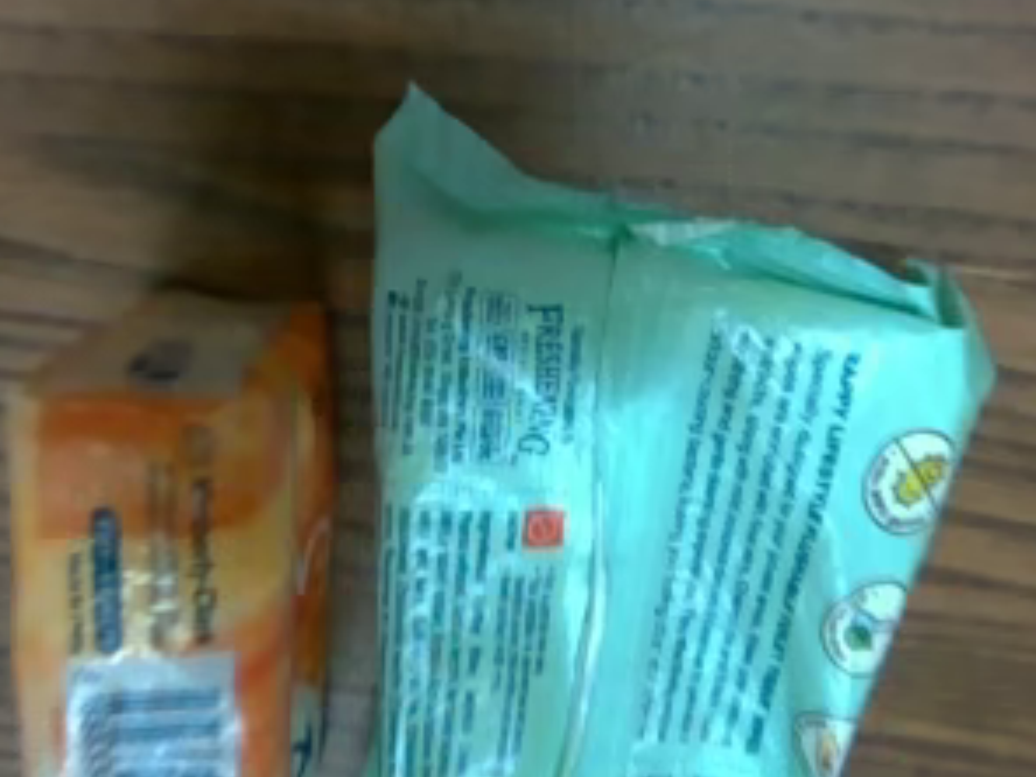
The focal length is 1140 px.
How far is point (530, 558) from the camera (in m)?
0.14
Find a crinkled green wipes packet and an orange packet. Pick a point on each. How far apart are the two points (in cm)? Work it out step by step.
Crinkled green wipes packet: at (684, 393), depth ≈ 13.0 cm
Orange packet: at (169, 418), depth ≈ 10.5 cm
Offset in the image plane ≈ 5.0 cm
Depth offset = 13.0 - 10.5 = 2.5 cm
Straight-line distance = sqrt(offset in the image plane^2 + depth offset^2) = sqrt(5.0^2 + 2.5^2) = 5.6 cm
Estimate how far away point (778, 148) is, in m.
0.15
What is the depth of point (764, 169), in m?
0.15
